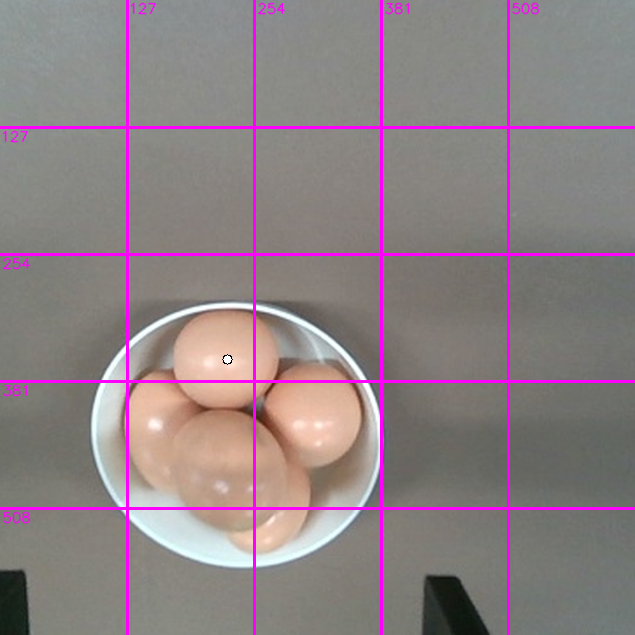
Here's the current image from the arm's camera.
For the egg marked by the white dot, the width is 4.1 cm.
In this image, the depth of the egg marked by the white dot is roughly 26.1 cm.
